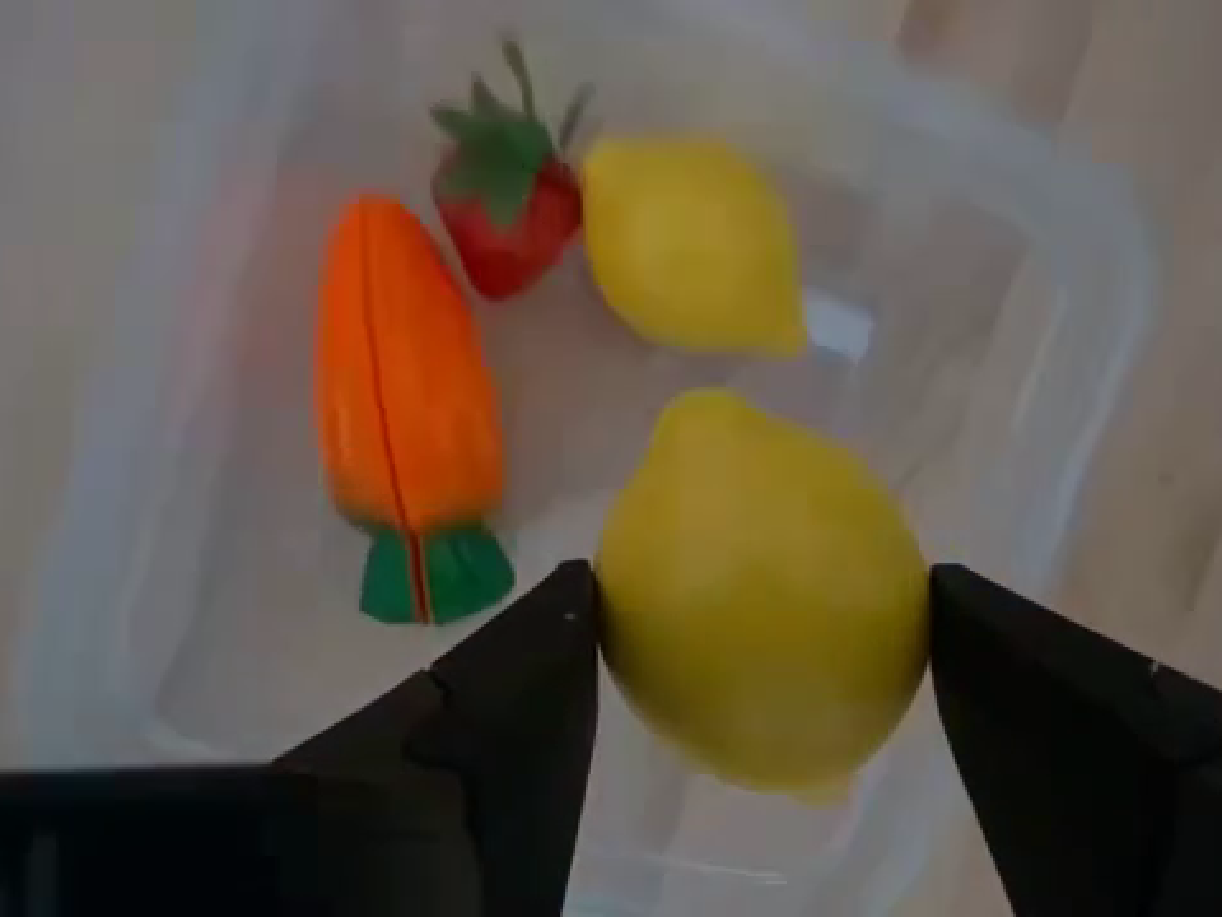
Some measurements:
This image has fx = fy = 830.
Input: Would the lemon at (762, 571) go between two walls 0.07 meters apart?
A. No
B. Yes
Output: B. Yes
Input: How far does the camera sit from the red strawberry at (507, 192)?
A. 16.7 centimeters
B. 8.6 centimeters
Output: A. 16.7 centimeters
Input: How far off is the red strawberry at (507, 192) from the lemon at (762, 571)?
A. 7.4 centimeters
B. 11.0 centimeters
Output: B. 11.0 centimeters
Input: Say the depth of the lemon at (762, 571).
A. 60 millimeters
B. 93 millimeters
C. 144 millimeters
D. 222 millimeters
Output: B. 93 millimeters
